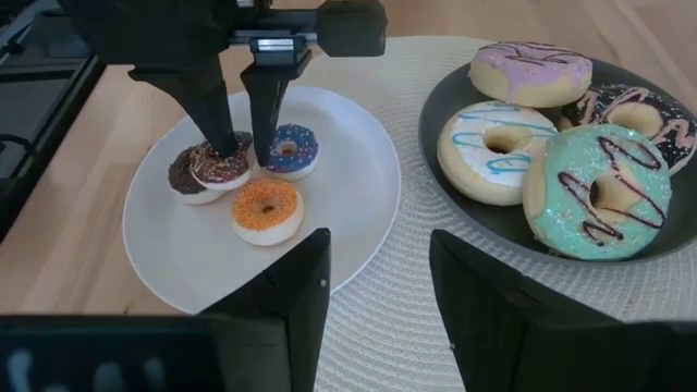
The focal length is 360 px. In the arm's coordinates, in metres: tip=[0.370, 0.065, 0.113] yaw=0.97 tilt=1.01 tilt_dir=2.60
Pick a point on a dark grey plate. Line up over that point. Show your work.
Dark grey plate: at (433, 164)
Spot straight below the gripper: (385, 346)
Error right in the image ≈ 0.041 m
Error up in the image ≈ 0.117 m
Image right, in the arm's axes = (cos(yaw), sin(yaw)) = (cos(0.97), sin(0.97)) = (0.565, 0.825)
Image up, in the arm's axes = (-sin(yaw), cos(yaw)) = (-0.825, 0.565)
Move = error right × image right + error up × image up = 0.041 × (0.565, 0.825) + 0.117 × (-0.825, 0.565) = (-0.073, 0.100) m
New position = tip + move = (0.370, 0.065) + (-0.073, 0.100) = (0.297, 0.165) m
Length of the move = √((-0.073)² + 0.100²) = 0.124 m
Lined up before moving (within 0.02 m)? 0.124 ≥ 0.02, so no
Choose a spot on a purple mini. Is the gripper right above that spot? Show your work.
Purple mini: at (291, 147)
Spot straight below the gripper: (385, 346)
Error right in the image ≈ -0.062 m
Error up in the image ≈ 0.138 m
Image right, in the arm's axes = (cos(yaw), sin(yaw)) = (cos(0.97), sin(0.97)) = (0.565, 0.825)
Image up, in the arm's axes = (-sin(yaw), cos(yaw)) = (-0.825, 0.565)
Move = error right × image right + error up × image up = -0.062 × (0.565, 0.825) + 0.138 × (-0.825, 0.565) = (-0.149, 0.027) m
New position = tip + move = (0.370, 0.065) + (-0.149, 0.027) = (0.221, 0.092) m
Length of the move = √((-0.149)² + 0.027²) = 0.151 m
Lined up (within 0.02 m)? 0.151 ≥ 0.02, so no
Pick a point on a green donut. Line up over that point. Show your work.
Green donut: at (598, 187)
Spot straight below the gripper: (385, 346)
Error right in the image ≈ 0.133 m
Error up in the image ≈ 0.080 m
Image right, in the arm's axes = (cos(yaw), sin(yaw)) = (cos(0.97), sin(0.97)) = (0.565, 0.825)
Image up, in the arm's axes = (-sin(yaw), cos(yaw)) = (-0.825, 0.565)
Move = error right × image right + error up × image up = 0.133 × (0.565, 0.825) + 0.080 × (-0.825, 0.565) = (0.009, 0.155) m
New position = tip + move = (0.370, 0.065) + (0.009, 0.155) = (0.379, 0.220) m
Length of the move = √(0.009² + 0.155²) = 0.155 m
Lined up before moving (within 0.02 m)? 0.155 ≥ 0.02, so no
